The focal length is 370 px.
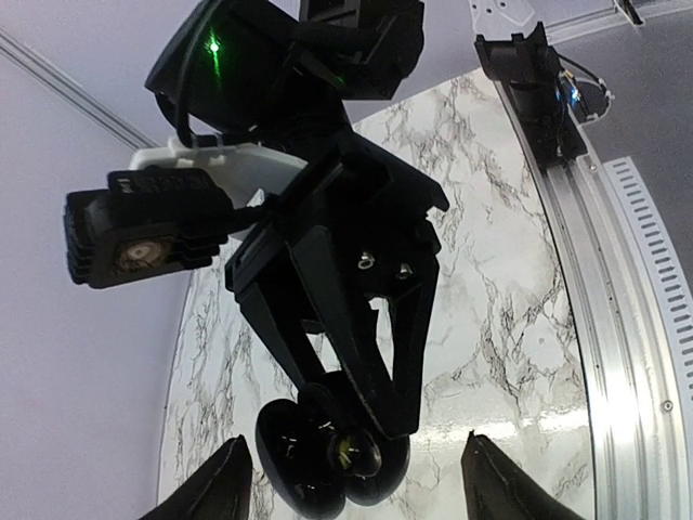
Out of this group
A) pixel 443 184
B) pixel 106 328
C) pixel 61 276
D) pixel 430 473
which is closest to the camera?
pixel 430 473

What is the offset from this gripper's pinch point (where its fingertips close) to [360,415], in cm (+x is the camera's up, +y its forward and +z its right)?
(0.5, 2.0, 0.1)

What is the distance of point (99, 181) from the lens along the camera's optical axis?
0.65 metres

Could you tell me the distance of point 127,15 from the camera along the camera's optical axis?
477mm

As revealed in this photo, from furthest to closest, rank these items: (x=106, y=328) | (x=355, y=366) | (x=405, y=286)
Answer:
1. (x=106, y=328)
2. (x=405, y=286)
3. (x=355, y=366)

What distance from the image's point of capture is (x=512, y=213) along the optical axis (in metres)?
0.40

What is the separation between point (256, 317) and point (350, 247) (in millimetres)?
54

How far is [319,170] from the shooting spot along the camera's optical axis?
137 mm

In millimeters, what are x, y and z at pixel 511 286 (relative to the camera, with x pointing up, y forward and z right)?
(-20, 365, 169)

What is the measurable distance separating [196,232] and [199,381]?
58.4 centimetres

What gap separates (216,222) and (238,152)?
30mm

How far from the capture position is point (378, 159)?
0.13 metres

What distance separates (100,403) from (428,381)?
596 mm

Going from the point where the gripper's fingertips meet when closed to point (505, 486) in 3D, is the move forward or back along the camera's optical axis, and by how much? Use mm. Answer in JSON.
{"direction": "back", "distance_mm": 29}

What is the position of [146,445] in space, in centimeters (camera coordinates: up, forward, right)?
(-35.6, 59.3, -41.3)

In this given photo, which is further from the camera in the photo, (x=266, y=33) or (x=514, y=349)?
(x=514, y=349)

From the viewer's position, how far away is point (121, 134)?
70.3cm

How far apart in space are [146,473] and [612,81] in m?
1.04

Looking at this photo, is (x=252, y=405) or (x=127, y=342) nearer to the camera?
(x=252, y=405)

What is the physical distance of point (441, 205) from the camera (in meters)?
0.16

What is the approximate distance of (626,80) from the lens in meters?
0.37

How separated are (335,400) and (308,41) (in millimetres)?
175

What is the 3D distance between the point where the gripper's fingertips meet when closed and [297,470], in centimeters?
2.9

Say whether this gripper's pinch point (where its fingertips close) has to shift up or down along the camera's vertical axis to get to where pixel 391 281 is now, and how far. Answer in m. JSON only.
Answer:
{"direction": "up", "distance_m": 0.048}

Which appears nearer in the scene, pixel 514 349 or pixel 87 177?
pixel 514 349

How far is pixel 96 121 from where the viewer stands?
65.4cm

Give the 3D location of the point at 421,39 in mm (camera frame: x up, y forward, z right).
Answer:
(143, 196, 43)
